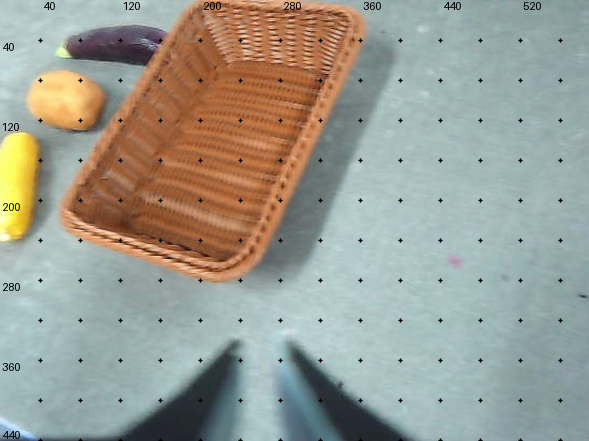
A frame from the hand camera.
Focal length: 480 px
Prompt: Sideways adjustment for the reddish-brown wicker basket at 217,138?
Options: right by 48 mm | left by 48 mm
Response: left by 48 mm

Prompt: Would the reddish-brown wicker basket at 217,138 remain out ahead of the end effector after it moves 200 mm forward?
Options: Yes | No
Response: Yes

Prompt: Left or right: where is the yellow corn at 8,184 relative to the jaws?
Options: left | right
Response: left

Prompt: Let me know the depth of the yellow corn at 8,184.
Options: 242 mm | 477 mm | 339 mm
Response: 477 mm

